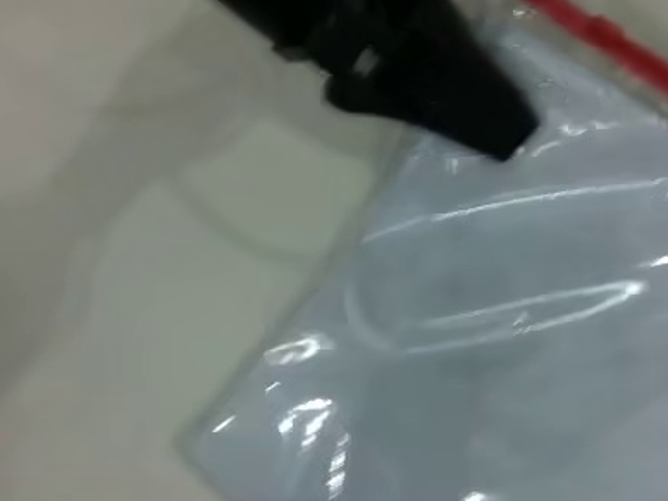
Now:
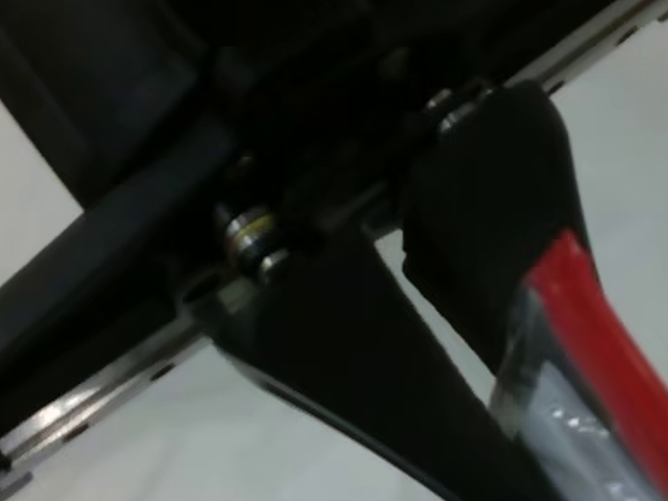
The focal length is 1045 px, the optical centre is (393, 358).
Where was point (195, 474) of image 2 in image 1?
[226, 276]
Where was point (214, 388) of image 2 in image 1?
[212, 214]
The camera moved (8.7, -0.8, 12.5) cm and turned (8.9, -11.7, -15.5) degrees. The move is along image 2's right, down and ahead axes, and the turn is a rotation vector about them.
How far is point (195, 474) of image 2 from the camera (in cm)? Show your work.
Same point in image 1: (226, 276)
Lens distortion: small
Without the rotation = (226, 276) rotated by (-8.9, 11.7, 15.5) degrees = (445, 425)
Shift in x = 445 - 195 = 250 px
Pixels from centre = 445 - 393 = 52 px
Depth = (focal length * move right - pixels from centre * move ahead) / shift = (1045 * 8.7 - 52 * 12.5) / 250 = (9091.5 - 650) / 250 = 8441.5 / 250 = 33.8 cm
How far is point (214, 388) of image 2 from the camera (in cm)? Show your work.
Same point in image 1: (212, 214)
Lens distortion: small
Without the rotation = (212, 214) rotated by (-8.9, 11.7, 15.5) degrees = (448, 363)
Shift in x = 448 - 214 = 234 px
Pixels from centre = 448 - 393 = 55 px
Depth = (focal length * move right - pixels from centre * move ahead) / shift = (1045 * 8.7 - 55 * 12.5) / 234 = (9091.5 - 687.5) / 234 = 8404 / 234 = 35.9 cm
